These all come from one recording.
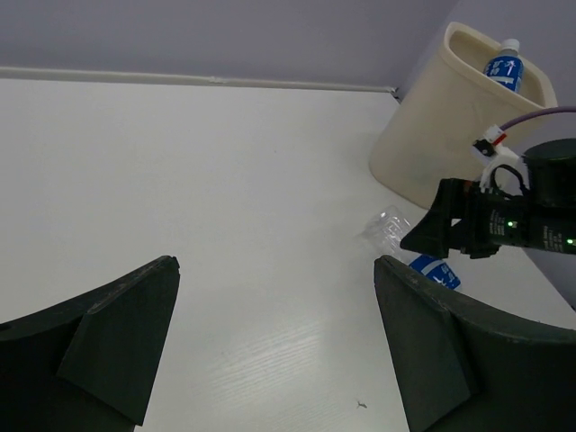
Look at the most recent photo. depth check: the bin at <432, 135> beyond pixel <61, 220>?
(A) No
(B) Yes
B
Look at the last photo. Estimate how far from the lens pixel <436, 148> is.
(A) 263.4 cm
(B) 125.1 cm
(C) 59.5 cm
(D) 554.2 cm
C
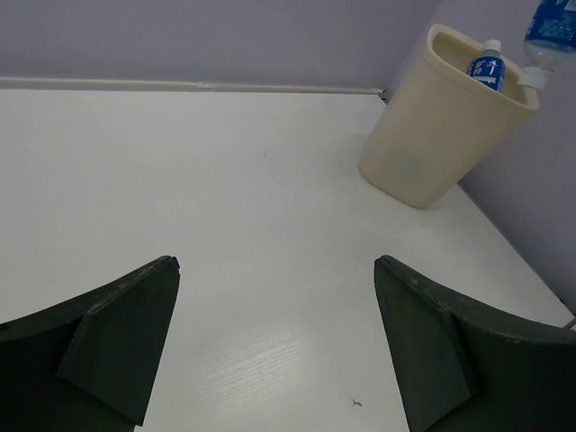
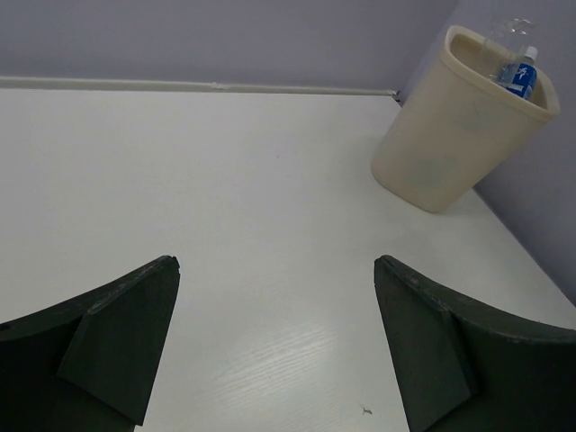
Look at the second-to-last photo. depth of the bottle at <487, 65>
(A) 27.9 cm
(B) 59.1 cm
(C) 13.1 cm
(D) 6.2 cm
B
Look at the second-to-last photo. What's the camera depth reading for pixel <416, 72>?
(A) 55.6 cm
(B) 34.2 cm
A
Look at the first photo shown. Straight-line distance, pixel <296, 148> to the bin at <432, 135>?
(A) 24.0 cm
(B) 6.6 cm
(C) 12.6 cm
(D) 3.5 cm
A
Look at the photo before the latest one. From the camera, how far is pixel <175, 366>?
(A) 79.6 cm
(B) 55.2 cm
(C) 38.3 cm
C
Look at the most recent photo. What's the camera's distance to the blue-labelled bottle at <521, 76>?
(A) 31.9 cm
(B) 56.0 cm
B
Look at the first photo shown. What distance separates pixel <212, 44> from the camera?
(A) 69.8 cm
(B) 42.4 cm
A
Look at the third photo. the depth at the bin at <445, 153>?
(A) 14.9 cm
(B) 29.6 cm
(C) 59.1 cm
C
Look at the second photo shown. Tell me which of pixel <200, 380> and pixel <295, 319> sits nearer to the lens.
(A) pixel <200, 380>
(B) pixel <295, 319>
A
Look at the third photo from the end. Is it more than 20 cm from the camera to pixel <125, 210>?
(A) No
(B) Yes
B
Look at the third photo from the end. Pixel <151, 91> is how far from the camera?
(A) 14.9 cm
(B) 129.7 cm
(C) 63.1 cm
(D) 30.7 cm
C
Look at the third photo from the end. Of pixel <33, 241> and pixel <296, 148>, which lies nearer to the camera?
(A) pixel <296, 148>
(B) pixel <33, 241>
B
